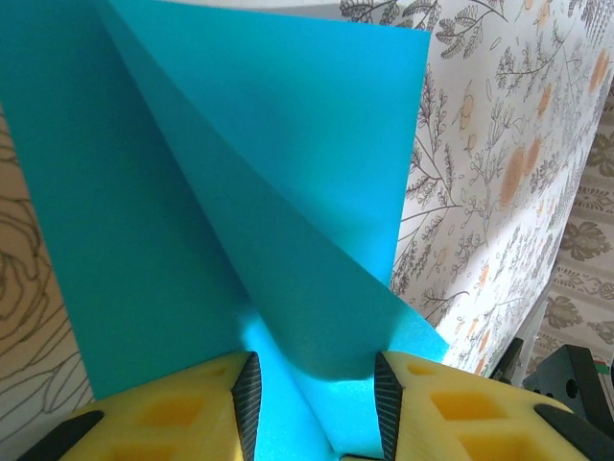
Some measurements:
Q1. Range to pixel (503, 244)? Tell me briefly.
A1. Close to 27.1 centimeters.

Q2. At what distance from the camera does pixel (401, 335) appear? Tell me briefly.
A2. About 9.2 centimeters from the camera.

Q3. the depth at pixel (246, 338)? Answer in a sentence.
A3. It's 9.0 centimeters away.

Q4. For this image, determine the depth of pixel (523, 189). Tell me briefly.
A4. About 26.7 centimeters.

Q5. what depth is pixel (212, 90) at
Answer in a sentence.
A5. It's roughly 6.4 centimeters from the lens.

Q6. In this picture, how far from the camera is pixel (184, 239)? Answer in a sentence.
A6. I'd estimate 7.0 centimeters.

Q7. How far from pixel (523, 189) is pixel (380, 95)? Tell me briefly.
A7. Around 21.8 centimeters, point to point.

